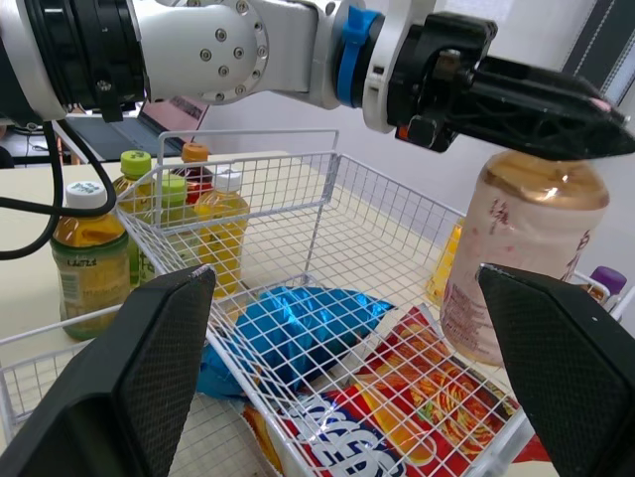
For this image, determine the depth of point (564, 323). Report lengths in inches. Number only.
2.7
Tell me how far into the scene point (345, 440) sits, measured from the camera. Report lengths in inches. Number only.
10.3
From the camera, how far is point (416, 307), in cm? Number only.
36.1
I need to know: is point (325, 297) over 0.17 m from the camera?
yes
